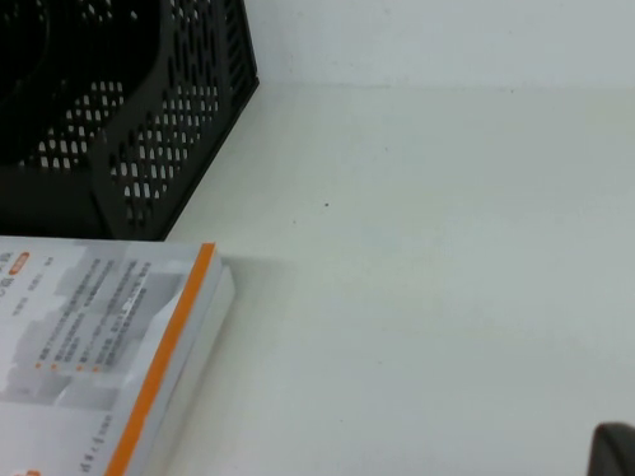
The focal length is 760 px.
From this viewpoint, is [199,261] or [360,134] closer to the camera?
[199,261]

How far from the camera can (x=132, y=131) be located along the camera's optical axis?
479 mm

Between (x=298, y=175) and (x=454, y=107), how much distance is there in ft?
0.487

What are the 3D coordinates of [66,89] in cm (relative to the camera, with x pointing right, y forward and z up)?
(-21.0, 66.0, 12.4)

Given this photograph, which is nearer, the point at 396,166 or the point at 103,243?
the point at 103,243

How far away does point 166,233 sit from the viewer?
1.740 feet

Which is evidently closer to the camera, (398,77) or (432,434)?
(432,434)

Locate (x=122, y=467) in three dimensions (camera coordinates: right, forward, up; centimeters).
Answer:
(-8.5, 33.1, -10.0)

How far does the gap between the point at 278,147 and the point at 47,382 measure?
0.295 metres

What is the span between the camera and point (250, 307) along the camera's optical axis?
0.469m

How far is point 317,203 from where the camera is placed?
1.794ft

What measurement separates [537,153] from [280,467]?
1.032 feet

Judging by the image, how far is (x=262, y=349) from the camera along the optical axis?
44.0 cm

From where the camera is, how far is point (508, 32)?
612 millimetres

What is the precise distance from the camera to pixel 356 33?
64.3 cm

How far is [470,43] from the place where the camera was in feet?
2.050

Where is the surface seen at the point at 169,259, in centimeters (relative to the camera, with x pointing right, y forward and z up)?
(-8.3, 43.0, -1.2)

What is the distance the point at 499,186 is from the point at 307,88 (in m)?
0.217

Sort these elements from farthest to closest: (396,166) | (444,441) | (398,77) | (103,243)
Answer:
(398,77) > (396,166) > (103,243) > (444,441)

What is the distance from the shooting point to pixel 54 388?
1.206 ft

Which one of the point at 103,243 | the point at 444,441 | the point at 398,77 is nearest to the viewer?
the point at 444,441

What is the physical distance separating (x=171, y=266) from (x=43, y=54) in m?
0.306

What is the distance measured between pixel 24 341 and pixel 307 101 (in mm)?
347
